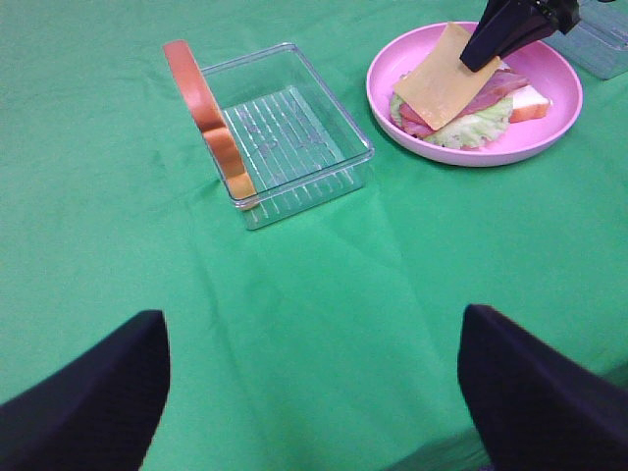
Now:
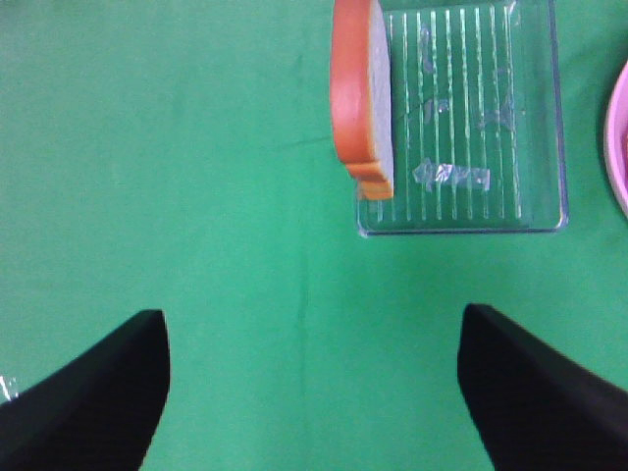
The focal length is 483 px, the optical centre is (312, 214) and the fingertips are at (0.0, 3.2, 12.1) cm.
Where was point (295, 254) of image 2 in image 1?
[194, 272]
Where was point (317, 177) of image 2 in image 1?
[195, 213]
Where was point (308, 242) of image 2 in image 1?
[203, 259]
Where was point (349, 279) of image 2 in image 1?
[249, 270]
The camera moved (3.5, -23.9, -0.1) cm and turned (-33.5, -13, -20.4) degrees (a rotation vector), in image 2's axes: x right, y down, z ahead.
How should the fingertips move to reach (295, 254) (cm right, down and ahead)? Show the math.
Same point in image 1: (194, 272)
Lens distortion: small
Without the rotation = (194, 272) rotated by (33.5, 13, 20.4) degrees = (340, -52)
Disparity in y = -52 - 254 = -306 px
Pixels from centre = -52 - 214 = -266 px
Depth = (focal length * move down - pixels from centre * move ahead) / disparity = (483 * (-23.9) - (-266) * (-0.1)) / (-306) = (-11543.7 - 26.6) / (-306) = -11570.3 / (-306) = 37.8 cm
Right of the camera = (x - centre x) * depth / focal length = (295 - 312) * 37.8 / 483 = -1.3 cm
Down from the camera = (y - centre y) * depth / focal length = (254 - 214) * 37.8 / 483 = 3.1 cm
From the fingertips = (right, down, depth) - fingertips = (-1.3, 3.1, 37.8) - (0.0, 3.2, 12.1) = (-1.3, -0.1, 25.7) cm
Would the fingertips close on that exact spot? no
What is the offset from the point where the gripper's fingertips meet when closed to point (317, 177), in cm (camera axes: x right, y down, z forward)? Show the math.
Same point in image 1: (195, 213)
Lens distortion: small
Without the rotation = (195, 213) rotated by (33.5, 13, 20.4) degrees = (362, -128)
Disparity in y = -128 - 177 = -305 px
Pixels from centre = -128 - 214 = -342 px
Depth = (focal length * move down - pixels from centre * move ahead) / disparity = (483 * (-23.9) - (-342) * (-0.1)) / (-305) = (-11543.7 - 34.2) / (-305) = -11577.9 / (-305) = 38.0 cm
Right of the camera = (x - centre x) * depth / focal length = (317 - 312) * 38.0 / 483 = 0.4 cm
Down from the camera = (y - centre y) * depth / focal length = (177 - 214) * 38.0 / 483 = -2.9 cm
From the fingertips = (right, down, depth) - fingertips = (0.4, -2.9, 38.0) - (0.0, 3.2, 12.1) = (0.4, -6.1, 25.9) cm
Would the fingertips close on that exact spot? no
